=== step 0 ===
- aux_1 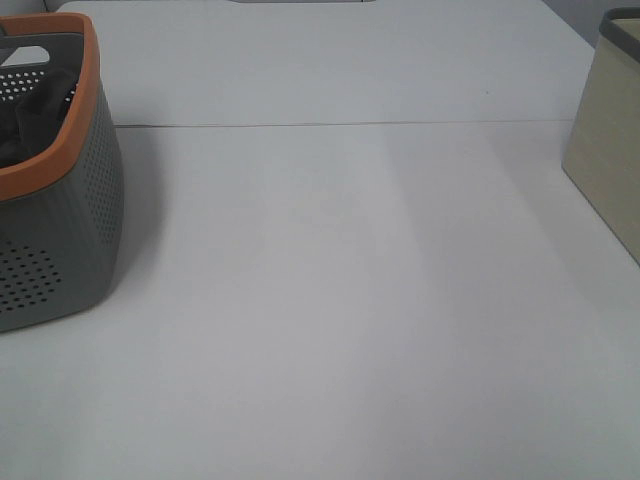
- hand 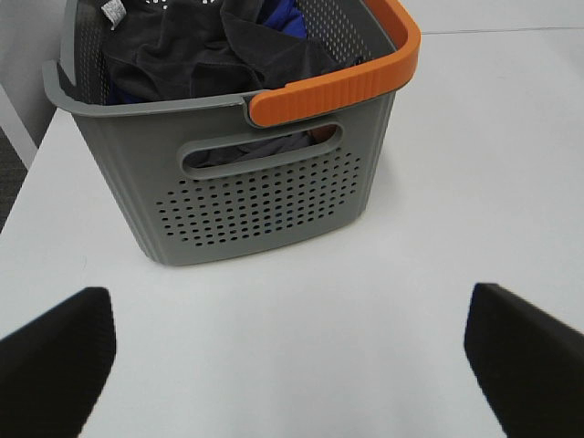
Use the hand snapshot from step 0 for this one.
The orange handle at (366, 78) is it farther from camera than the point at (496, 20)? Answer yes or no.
no
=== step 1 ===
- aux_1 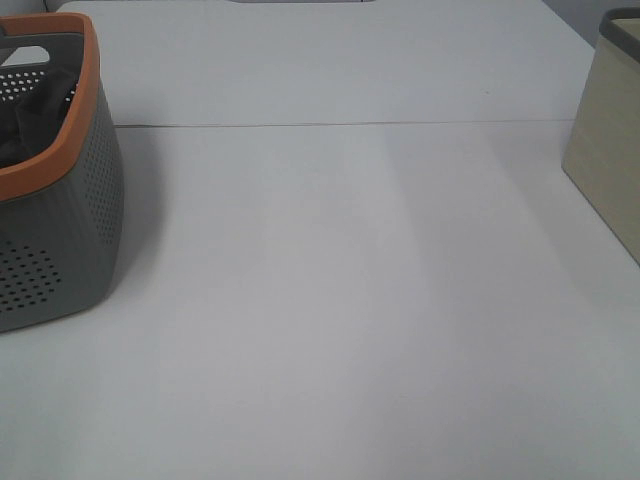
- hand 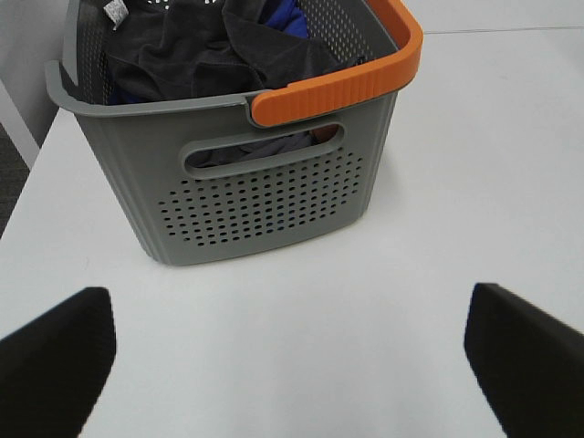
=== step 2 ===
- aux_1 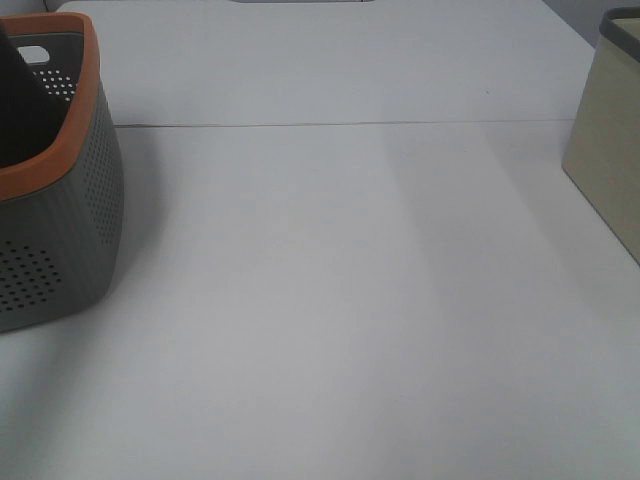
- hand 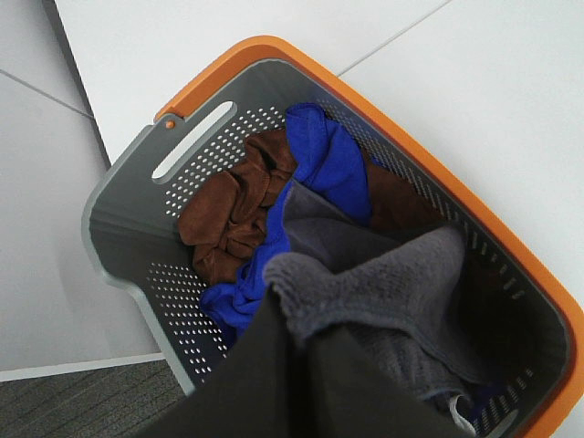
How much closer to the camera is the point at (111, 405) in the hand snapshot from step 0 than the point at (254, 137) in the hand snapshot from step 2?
6.3 in
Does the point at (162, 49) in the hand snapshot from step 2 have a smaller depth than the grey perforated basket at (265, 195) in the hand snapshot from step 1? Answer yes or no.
no
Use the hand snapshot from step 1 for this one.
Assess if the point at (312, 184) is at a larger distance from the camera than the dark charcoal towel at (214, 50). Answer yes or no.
no
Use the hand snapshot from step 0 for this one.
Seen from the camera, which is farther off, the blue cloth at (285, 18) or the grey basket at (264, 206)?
the blue cloth
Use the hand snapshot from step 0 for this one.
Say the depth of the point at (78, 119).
11.1 in
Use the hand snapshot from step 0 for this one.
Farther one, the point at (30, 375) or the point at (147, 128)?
the point at (147, 128)
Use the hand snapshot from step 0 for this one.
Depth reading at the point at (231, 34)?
20.8 in
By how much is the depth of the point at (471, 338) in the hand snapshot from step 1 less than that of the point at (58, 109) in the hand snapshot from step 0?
18.6 in
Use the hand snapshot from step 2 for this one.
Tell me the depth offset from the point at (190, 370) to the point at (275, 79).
2.4 in
